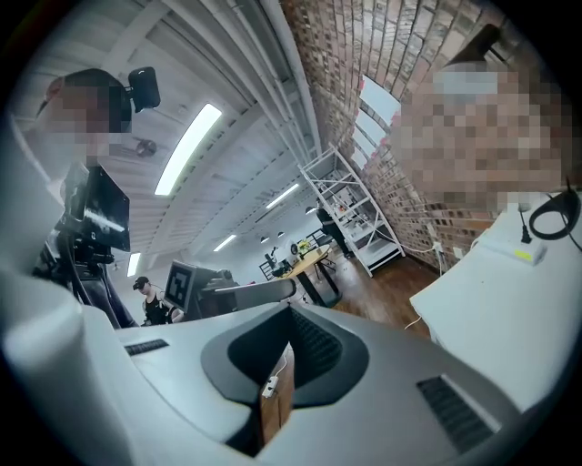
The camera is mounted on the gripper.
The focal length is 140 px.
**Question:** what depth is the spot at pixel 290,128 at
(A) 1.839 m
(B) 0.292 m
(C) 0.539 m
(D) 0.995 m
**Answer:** A

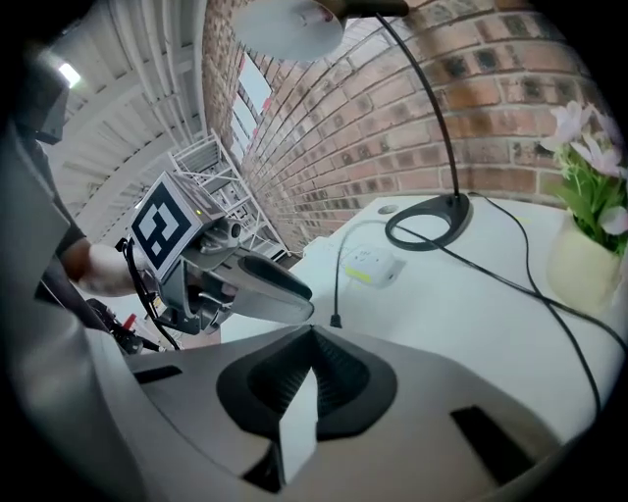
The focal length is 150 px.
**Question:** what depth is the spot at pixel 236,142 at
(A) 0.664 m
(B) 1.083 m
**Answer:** B

